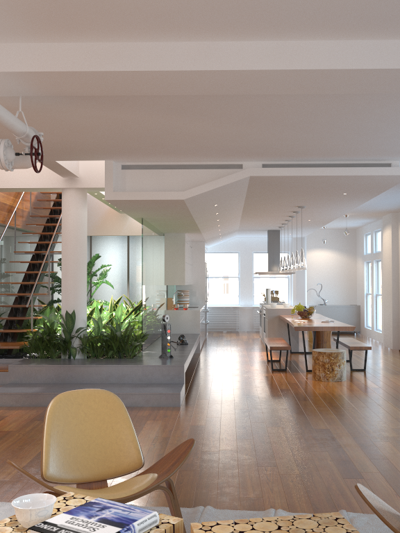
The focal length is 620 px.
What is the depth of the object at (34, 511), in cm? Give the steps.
Edges: (15, 516), (55, 496)
True size ≈ 15.4 cm
Size in pixels = √((55 − 15)² + (516 − 496)²) = 45 px
Distance = focal length × true size ÷ size in pixels = 620 × 15.4 ÷ 45 = 212.2 cm
